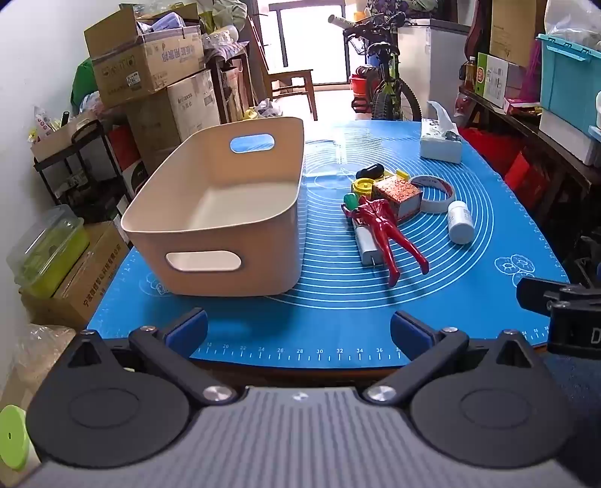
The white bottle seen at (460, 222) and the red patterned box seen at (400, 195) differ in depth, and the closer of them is the white bottle.
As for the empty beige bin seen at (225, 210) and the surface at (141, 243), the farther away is the empty beige bin seen at (225, 210).
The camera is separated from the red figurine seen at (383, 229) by 31.6 centimetres.
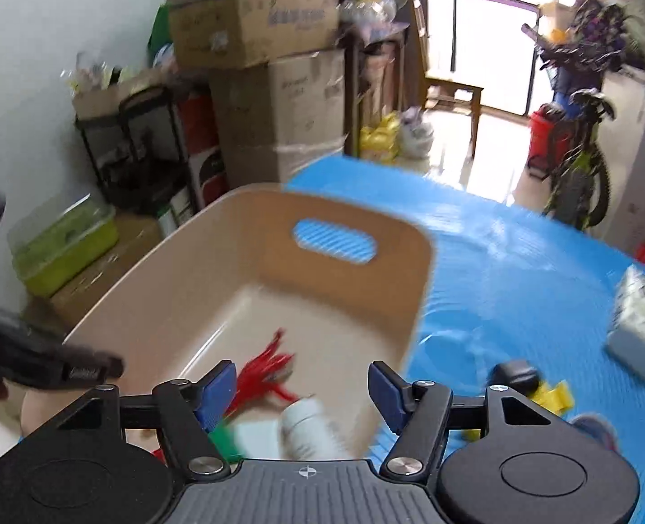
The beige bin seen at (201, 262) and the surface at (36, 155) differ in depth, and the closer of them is the beige bin seen at (201, 262).
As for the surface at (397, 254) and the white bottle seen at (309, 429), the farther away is the surface at (397, 254).
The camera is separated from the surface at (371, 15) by 100.2 centimetres.
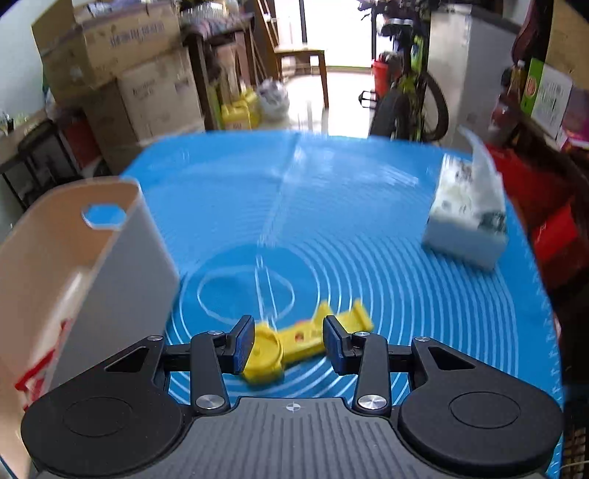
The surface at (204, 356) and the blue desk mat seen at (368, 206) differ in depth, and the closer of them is the surface at (204, 356).
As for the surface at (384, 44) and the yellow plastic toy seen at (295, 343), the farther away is the surface at (384, 44).
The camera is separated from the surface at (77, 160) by 73.1 centimetres.
